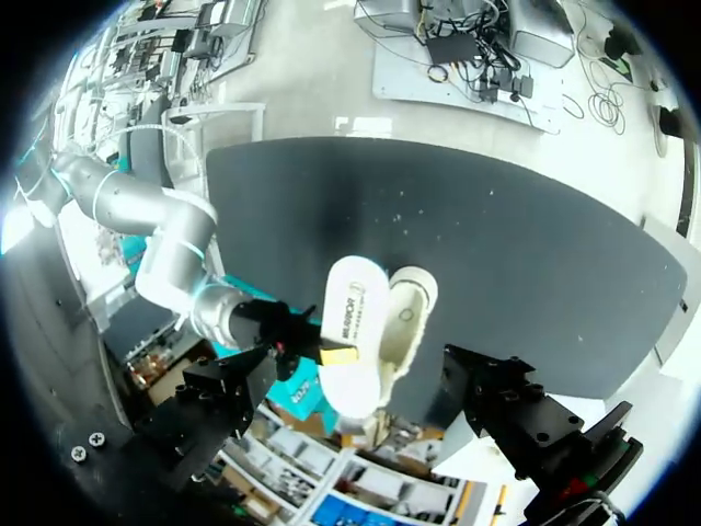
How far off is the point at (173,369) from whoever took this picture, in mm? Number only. 2594
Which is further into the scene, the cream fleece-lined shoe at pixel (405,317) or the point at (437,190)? cream fleece-lined shoe at pixel (405,317)
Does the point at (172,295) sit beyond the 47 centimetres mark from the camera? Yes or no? no
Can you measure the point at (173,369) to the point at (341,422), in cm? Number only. 296.8
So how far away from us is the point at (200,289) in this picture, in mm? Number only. 308
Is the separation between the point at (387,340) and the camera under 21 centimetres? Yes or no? no
